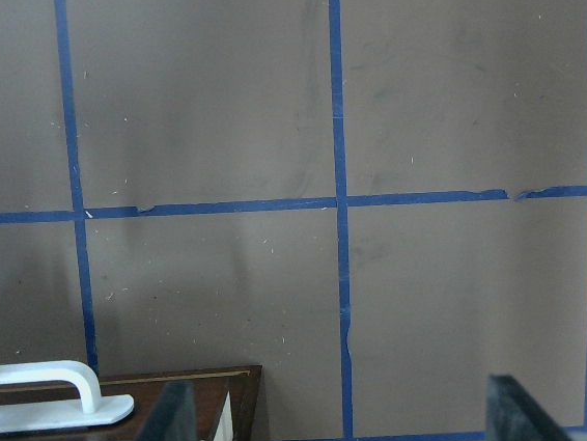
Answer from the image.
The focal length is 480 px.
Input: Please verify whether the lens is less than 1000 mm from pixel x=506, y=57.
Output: yep
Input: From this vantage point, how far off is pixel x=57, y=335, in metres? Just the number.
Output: 0.465
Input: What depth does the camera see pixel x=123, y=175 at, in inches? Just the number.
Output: 17.4
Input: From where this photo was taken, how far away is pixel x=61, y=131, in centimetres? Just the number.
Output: 43.8
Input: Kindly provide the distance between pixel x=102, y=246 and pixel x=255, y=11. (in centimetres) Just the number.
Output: 25.5
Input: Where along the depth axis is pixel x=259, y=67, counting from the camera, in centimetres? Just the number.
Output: 42.9
